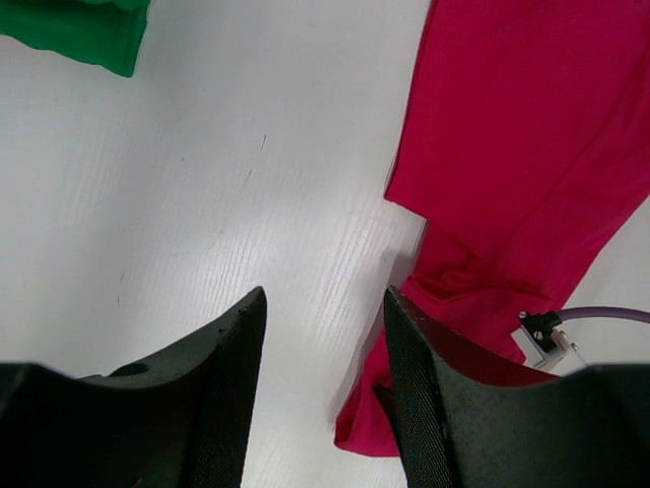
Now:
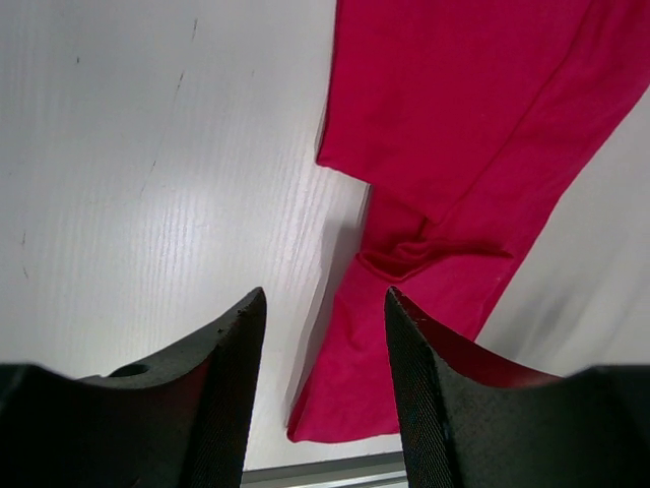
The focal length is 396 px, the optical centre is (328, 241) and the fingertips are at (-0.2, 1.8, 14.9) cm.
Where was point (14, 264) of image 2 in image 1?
[112, 294]
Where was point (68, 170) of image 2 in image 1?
[161, 230]
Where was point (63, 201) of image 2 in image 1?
[153, 252]
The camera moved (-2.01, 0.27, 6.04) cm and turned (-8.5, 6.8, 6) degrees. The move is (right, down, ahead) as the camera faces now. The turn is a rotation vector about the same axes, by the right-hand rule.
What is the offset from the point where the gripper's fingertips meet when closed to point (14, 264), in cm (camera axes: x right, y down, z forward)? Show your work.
Same point in image 1: (112, 294)
Lens distortion: small
With the camera's turn undone = (112, 294) rotated by (8.5, -6.8, -6) degrees = (54, 263)
Parallax in x = 54 − 14 = 40 px
Pixels from centre = 54 − 328 = -274 px
Depth = (focal length × move right − pixels from centre × move ahead) ÷ parallax = (396 × (-2.01) − (-274) × 6.04) ÷ 40 = (-795.96 − (-1654.96)) ÷ 40 = 859 ÷ 40 = 21.5 cm
Right of the camera ≈ -17.3 cm
Down from the camera ≈ 1.3 cm
Offset = (right, down, depth) − fingertips = (-17.3, 1.3, 21.5) − (-0.2, 1.8, 14.9) = (-17.1, -0.5, 6.6) cm
Between the fingers? no
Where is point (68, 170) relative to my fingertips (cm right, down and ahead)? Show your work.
Same point in image 1: (161, 230)
Lens distortion: small, but the parallax is too slight for a reliable depth
Depth ≈ 19.8 cm
Right of the camera ≈ -13.2 cm
Down from the camera ≈ -3.6 cm
Offset = (right, down, depth) − fingertips = (-13.2, -3.6, 19.8) − (-0.2, 1.8, 14.9) = (-13.0, -5.4, 4.9) cm
Between the fingers? no
